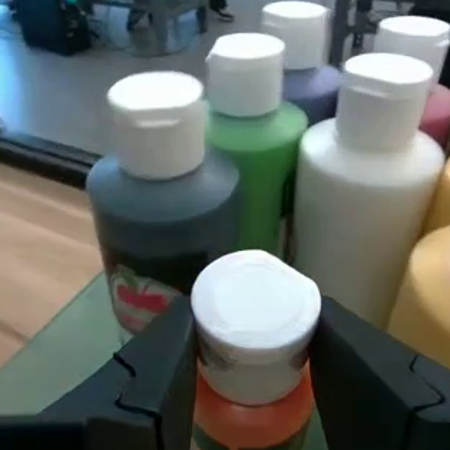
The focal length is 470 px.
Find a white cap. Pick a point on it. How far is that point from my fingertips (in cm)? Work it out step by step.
Where the fingertips would meet: pixel (261, 319), depth ≈ 10.9 cm
White cap: pixel (255, 300), depth ≈ 9.8 cm
Ahead = object depth - fingertip depth = 9.8 - 10.9 = -1.1 cm
Right of the fingertips ≈ -0.2 cm
Down from the fingertips ≈ -0.6 cm
Total distance = sqrt(ahead^2 + right^2 + down^2) = sqrt((-1.1)^2 + (-0.2)^2 + (-0.6)^2) = 1.3 cm
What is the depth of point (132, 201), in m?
0.138
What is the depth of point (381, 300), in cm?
18.0
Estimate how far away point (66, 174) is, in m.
0.393
